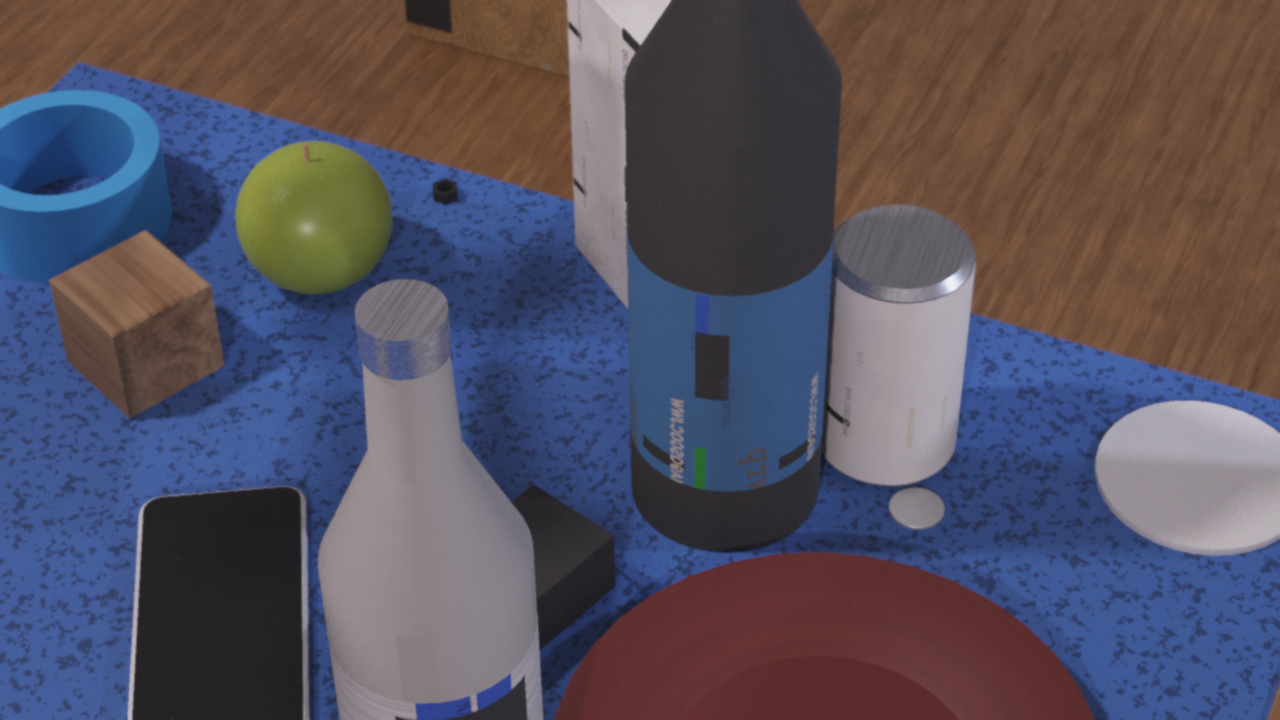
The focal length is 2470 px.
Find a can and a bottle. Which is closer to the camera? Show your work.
Can: at (896, 344), depth: about 108.8 cm
Bottle: at (425, 542), depth: about 83.2 cm
Comparison: 83.2 < 108.8
Closer to the camera: bottle
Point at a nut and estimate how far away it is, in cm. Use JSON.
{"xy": [445, 191], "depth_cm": 131.8}
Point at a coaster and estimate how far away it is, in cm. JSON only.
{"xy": [1193, 477], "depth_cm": 115.0}
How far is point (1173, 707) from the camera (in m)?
1.055
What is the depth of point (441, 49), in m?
2.808
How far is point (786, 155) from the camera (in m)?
0.975
